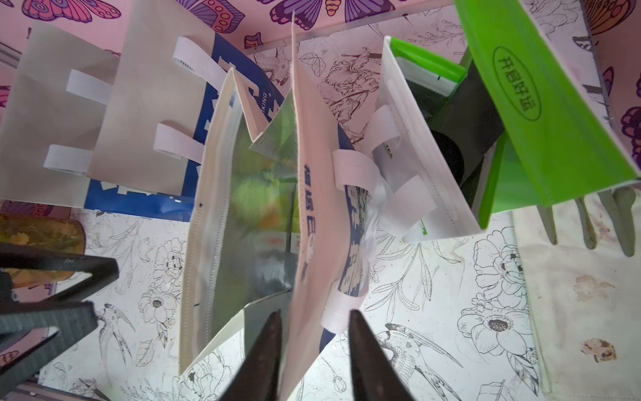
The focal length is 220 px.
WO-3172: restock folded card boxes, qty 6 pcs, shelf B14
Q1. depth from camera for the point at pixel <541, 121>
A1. Looks like 4.2 in.

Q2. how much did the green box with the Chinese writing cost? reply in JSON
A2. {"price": null, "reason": "can't tell the price from the photo"}

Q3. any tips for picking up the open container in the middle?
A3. Grip one wall gently near the rim, since the thin sides look like they'd bend or crease easily.

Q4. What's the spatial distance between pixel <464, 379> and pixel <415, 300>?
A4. About 4.3 in.

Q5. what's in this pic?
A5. A wrist-camera view of open paper or card containers with white tabs, one of them with a green panel, on a floral line-drawing tablecloth, with dark gripper jaws at the left edge.

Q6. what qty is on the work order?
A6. The work order lists 6 pcs.

